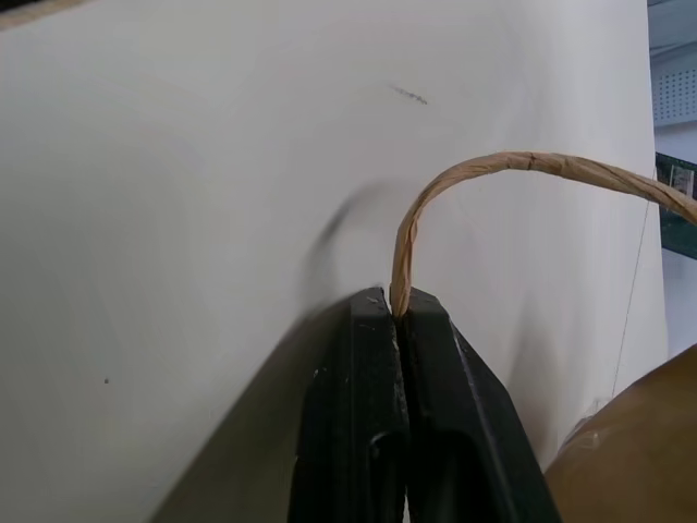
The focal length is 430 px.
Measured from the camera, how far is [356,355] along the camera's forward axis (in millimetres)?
70

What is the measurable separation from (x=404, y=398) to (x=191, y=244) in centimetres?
4.2

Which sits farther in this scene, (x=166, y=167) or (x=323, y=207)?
(x=323, y=207)

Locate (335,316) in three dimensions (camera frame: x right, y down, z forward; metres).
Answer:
(-0.001, 0.012, 0.091)

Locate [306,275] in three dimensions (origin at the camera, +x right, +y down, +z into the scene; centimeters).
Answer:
(-0.8, 0.3, 9.1)

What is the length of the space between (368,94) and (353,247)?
0.037 m

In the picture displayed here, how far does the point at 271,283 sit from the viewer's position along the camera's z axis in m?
0.084

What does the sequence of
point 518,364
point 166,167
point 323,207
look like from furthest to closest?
point 518,364 → point 323,207 → point 166,167

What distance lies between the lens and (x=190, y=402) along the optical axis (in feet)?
0.239

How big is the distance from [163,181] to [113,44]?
21 mm

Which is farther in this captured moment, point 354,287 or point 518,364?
point 518,364

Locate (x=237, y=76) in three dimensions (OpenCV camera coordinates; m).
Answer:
(-0.019, -0.033, 0.076)

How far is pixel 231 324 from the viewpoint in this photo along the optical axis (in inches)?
3.07

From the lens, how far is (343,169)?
0.097 metres

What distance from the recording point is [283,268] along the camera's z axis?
86mm

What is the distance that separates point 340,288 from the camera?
0.311 ft

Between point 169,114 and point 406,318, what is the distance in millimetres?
53

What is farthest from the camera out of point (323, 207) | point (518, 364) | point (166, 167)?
point (518, 364)

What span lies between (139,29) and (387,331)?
0.063 m

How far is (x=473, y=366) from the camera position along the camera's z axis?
0.230 feet

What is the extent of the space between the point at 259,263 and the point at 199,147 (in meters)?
0.023

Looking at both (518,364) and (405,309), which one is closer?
(405,309)

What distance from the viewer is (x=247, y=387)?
0.253 feet
